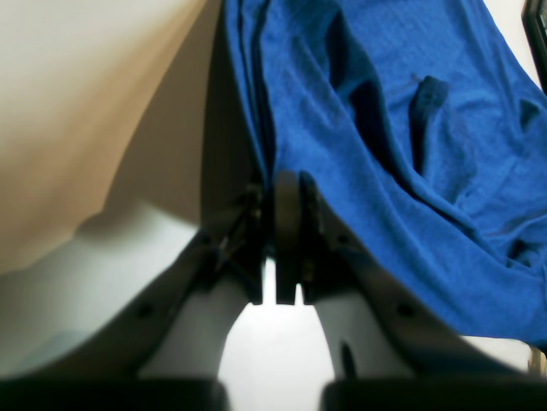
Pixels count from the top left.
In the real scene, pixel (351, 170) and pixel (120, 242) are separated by 123 millimetres, point to point.
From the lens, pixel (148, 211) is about 133 millimetres away.
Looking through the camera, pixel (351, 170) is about 178 millimetres away.
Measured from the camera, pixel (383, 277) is 70 millimetres away.
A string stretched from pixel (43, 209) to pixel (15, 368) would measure 55 millimetres.
